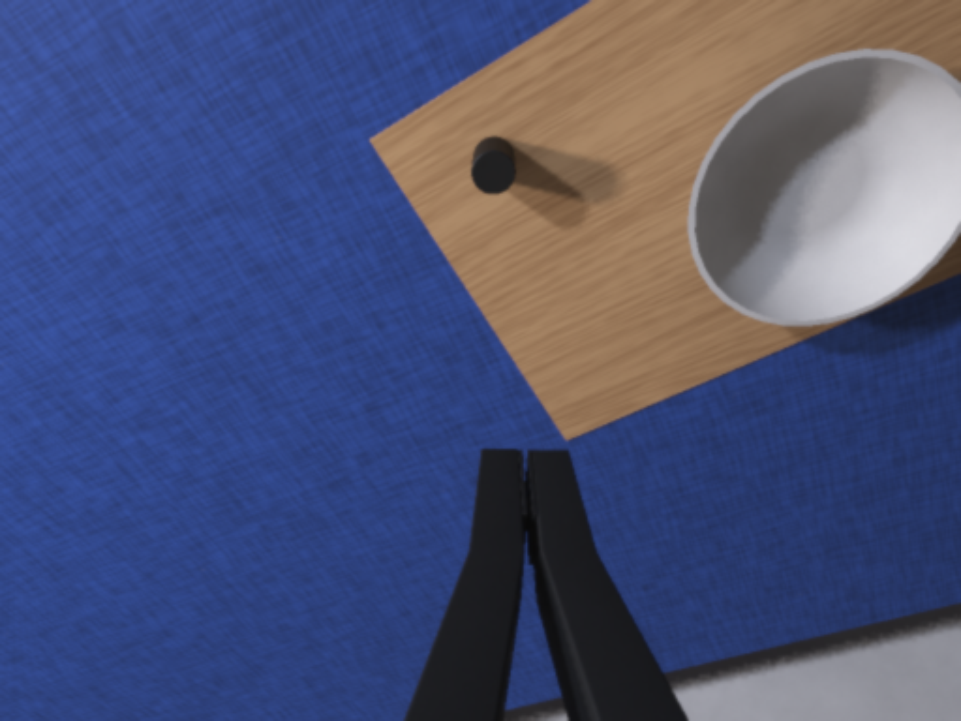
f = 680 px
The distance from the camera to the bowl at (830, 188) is 32.8 cm.
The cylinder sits 20.0 cm from the gripper's fingertips.
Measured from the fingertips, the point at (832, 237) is 27.8 cm away.
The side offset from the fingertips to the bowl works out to 16.0 cm to the right.
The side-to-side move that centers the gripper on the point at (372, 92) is 5.9 cm to the left.
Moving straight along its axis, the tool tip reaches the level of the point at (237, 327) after 22.9 cm.
